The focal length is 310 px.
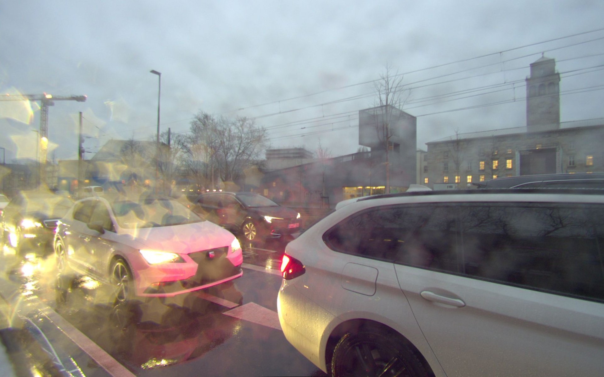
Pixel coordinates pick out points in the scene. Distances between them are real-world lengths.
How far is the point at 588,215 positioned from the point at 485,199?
0.44 meters

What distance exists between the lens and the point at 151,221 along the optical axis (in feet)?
19.4

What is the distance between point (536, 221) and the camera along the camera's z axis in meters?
1.66

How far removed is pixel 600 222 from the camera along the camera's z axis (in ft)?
4.83

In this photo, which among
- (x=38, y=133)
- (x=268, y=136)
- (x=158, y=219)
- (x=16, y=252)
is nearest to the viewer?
(x=158, y=219)

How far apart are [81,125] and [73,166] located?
260 inches

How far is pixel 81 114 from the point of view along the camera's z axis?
33.7 metres

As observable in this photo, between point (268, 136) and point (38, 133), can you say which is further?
point (268, 136)

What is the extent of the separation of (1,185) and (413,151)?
2712 inches

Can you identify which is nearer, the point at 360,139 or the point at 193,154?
the point at 360,139

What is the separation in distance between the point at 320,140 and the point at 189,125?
58.9 metres

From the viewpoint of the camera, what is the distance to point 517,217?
169 centimetres

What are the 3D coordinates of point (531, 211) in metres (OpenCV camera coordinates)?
(1.24, 0.12, 1.67)

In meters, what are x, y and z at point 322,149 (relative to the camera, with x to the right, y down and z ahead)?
(2.06, -3.07, 26.05)

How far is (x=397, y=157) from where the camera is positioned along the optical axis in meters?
44.3

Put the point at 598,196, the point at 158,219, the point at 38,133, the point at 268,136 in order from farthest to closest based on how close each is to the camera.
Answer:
the point at 268,136
the point at 38,133
the point at 158,219
the point at 598,196

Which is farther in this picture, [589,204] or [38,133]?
[38,133]

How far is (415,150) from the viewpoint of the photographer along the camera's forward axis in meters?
48.9

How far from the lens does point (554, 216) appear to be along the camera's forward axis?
1.57 m

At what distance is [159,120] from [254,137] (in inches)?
2386

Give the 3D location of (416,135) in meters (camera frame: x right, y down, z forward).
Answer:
(18.53, -7.88, 48.99)

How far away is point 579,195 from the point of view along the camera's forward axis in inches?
59.0

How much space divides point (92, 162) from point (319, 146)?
22.2 meters
